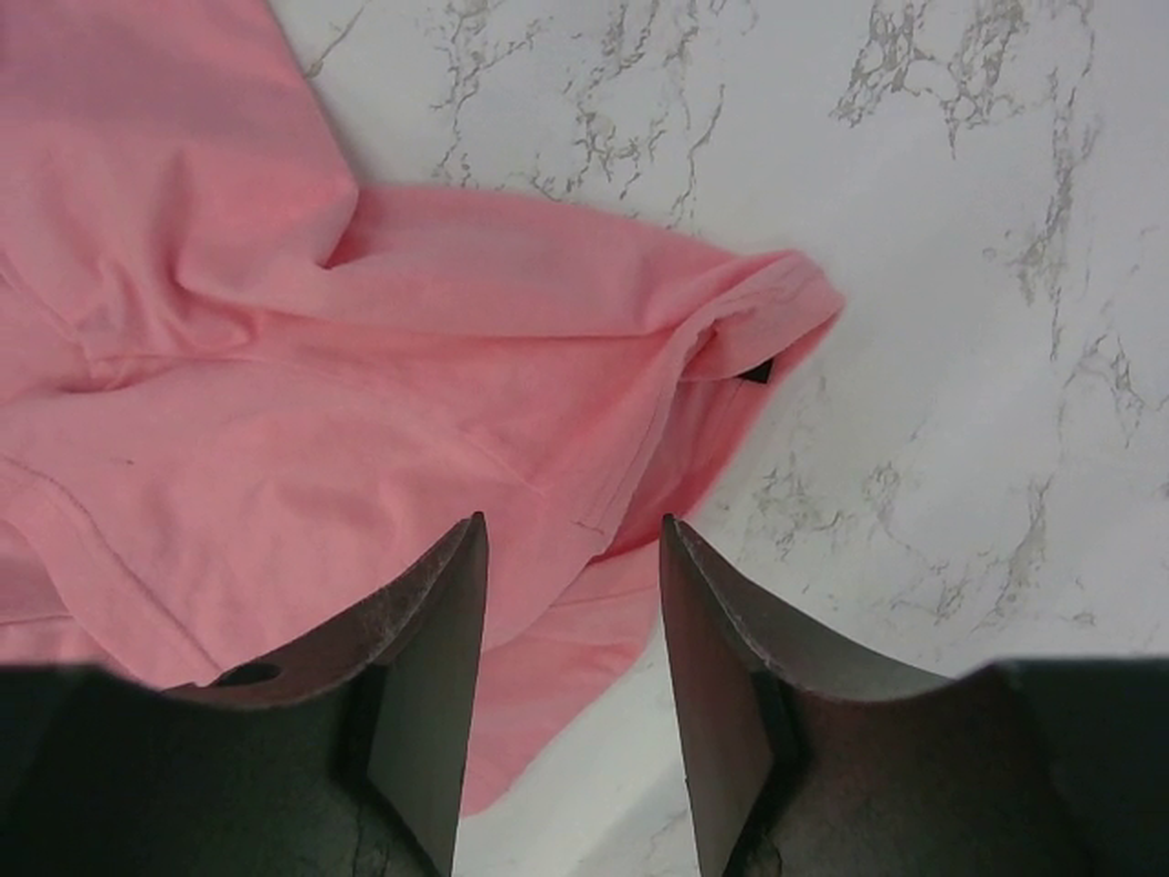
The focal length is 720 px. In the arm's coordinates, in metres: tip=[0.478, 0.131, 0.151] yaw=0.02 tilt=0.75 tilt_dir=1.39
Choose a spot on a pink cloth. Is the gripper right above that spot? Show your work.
Pink cloth: at (274, 366)
Spot straight below the gripper: (514, 451)
Gap right in the image ≈ -0.086 m
Gap up in the image ≈ 0.034 m
Image right, in the arm's axes = (cos(yaw), sin(yaw)) = (cos(0.02), sin(0.02)) = (1.000, 0.020)
Image up, in the arm's axes = (-sin(yaw), cos(yaw)) = (-0.020, 1.000)
Move = gap right · image right + gap up · image up = -0.086 · (1.000, 0.020) + 0.034 · (-0.020, 1.000) = (-0.087, 0.032) m
Target = tip + move = (0.478, 0.131) + (-0.087, 0.032) = (0.391, 0.163) m
Distance to move = √((-0.087)² + 0.032²) = 0.093 m
Lined up (within 0.02 m)? 0.093 ≥ 0.02, so no
